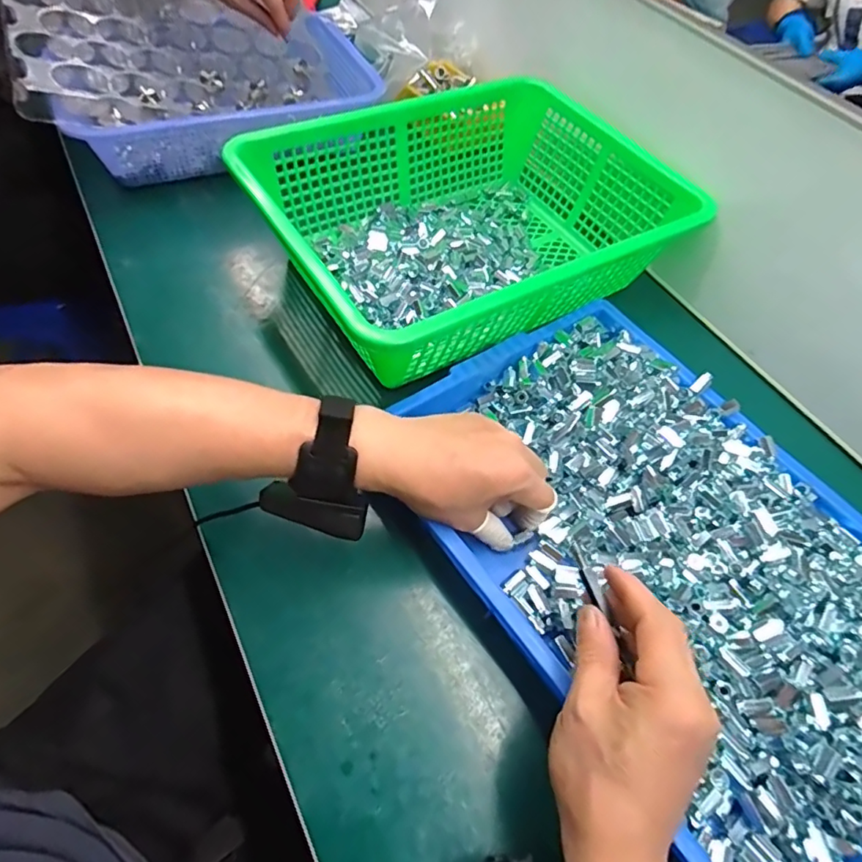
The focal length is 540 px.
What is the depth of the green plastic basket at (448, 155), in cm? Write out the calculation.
Edges: (348, 343), (699, 188)
Real span ≈ 39.5 cm
Span in the image = √((699 - 348)² + (343 - 188)²) = 384 px
Depth = focal length · real span / span in the image = 540 · 39.5 / 384 = 55.5 cm
